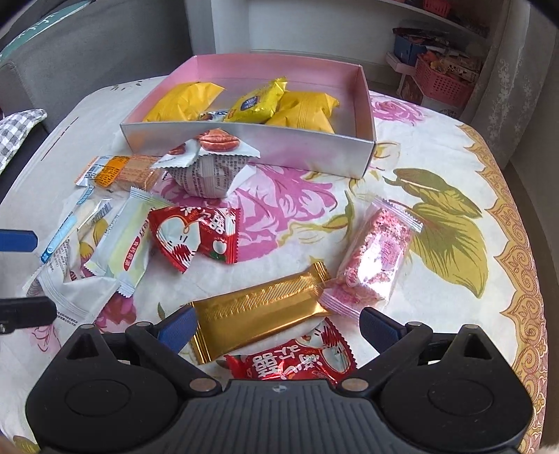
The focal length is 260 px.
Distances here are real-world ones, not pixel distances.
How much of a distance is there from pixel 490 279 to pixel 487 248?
0.118 feet

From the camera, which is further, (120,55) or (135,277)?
(120,55)

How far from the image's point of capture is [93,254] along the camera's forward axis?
0.582 ft

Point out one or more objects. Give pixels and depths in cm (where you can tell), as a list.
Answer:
- pink-lined box [300,153]: 22.0 cm
- white nut packet [213,168]: 17.5 cm
- floral cloth [455,181]: 24.3 cm
- red packet [297,360]: 13.0 cm
- grey sofa [70,53]
- gold bar [258,310]: 16.3 cm

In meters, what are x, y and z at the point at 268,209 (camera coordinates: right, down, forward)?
(-0.011, -0.031, 0.214)

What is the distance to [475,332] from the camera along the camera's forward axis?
71 millimetres

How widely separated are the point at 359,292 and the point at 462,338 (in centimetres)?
9.0

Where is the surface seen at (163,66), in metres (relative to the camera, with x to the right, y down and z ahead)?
(-0.437, -0.670, 0.717)

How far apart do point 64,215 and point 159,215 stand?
0.555 ft

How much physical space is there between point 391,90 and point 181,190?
1.176 m

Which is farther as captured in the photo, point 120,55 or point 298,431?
point 120,55

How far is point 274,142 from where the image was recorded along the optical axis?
21.4 cm

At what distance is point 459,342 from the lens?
0.068 m

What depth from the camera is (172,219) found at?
6.40 inches

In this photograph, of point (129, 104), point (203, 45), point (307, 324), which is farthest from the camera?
point (203, 45)

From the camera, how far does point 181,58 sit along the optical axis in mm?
814

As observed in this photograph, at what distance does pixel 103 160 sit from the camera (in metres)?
0.239

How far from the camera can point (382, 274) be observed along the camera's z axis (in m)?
0.161
